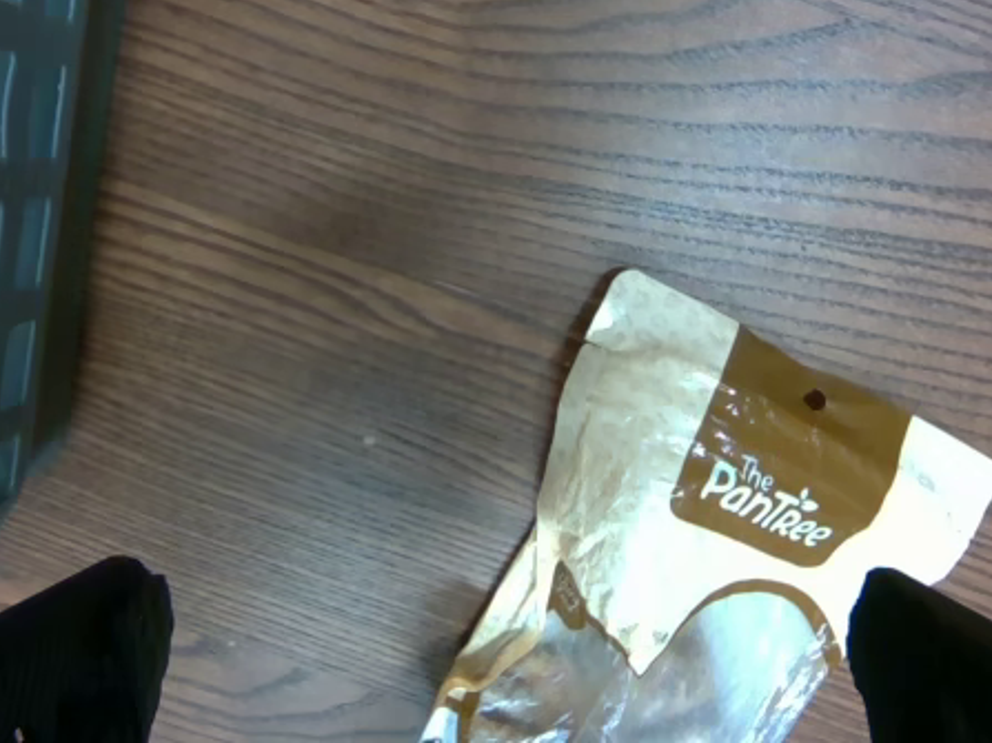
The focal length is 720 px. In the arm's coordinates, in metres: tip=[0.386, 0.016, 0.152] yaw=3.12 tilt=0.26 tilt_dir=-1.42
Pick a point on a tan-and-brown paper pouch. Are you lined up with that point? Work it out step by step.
Tan-and-brown paper pouch: pixel (762, 497)
Where the gripper would land: (517, 354)
Offset right in the image ≈ 0.079 m
Offset up in the image ≈ -0.038 m
Image right, in the arm's axes = (cos(yaw), sin(yaw)) = (cos(3.12), sin(3.12)) = (-1.000, 0.022)
Image up, in the arm's axes = (-sin(yaw), cos(yaw)) = (-0.022, -1.000)
Move = offset right · image right + offset up · image up = 0.079 · (-1.000, 0.022) + (-0.038) · (-0.022, -1.000) = (-0.078, 0.040) m
Target = tip + move = (0.386, 0.016) + (-0.078, 0.040) = (0.308, 0.056) m
Distance to move = √((-0.078)² + 0.040²) = 0.088 m
Lined up (within 0.02 m)? 0.088 ≥ 0.02, so no
